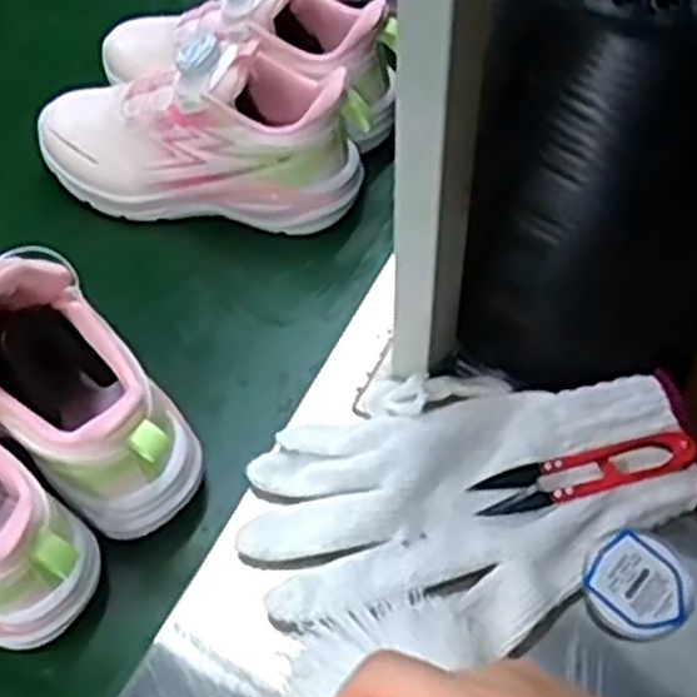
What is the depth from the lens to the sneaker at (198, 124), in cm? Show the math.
Opposite edges: (38, 119), (358, 149)
Physical size across the view ≈ 20.5 cm
Size in the image = √((358 − 38)² + (149 − 119)²) = 321 px
Focal length ≈ 950 px
Depth = focal length × physical size ÷ size in the image = 950 × 20.5 ÷ 321 = 60.7 cm
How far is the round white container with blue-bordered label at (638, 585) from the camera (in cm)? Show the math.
Opposite edges: (582, 585), (694, 585)
Physical size across the view ≈ 5.1 cm
Size in the image = 694 − 582 = 112 px
Depth = focal length × physical size ÷ size in the image = 950 × 5.1 ÷ 112 = 43.3 cm
